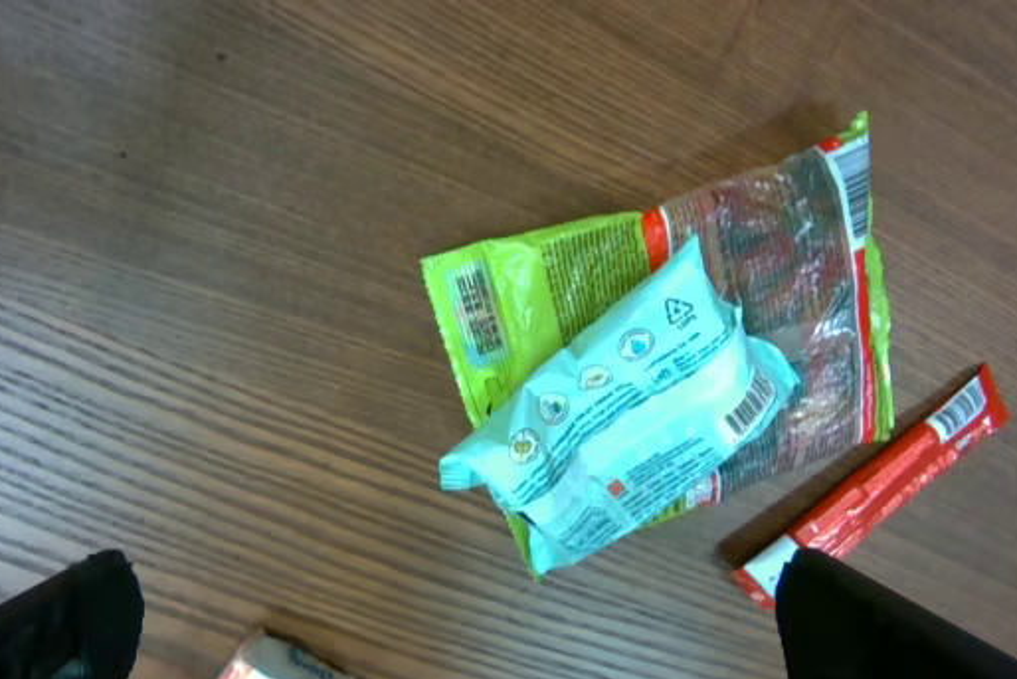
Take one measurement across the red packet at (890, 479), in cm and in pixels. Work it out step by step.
Actual size: about 15.1 cm
Edges: (750, 595), (997, 392)
Apparent size = sqrt((997 - 750)^2 + (595 - 392)^2) = 320 px
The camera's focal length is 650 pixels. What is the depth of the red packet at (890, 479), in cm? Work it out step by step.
Distance from the camera = focal length * actual size / apparent size = 650 * 15.1 / 320 = 30.7 cm
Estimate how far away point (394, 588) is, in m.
0.274
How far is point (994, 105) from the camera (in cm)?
26.3
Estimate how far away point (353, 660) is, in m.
0.281
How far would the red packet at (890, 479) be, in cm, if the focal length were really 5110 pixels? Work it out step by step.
Distance from the camera = focal length * actual size / apparent size = 5110 * 15.1 / 320 = 241.1 cm
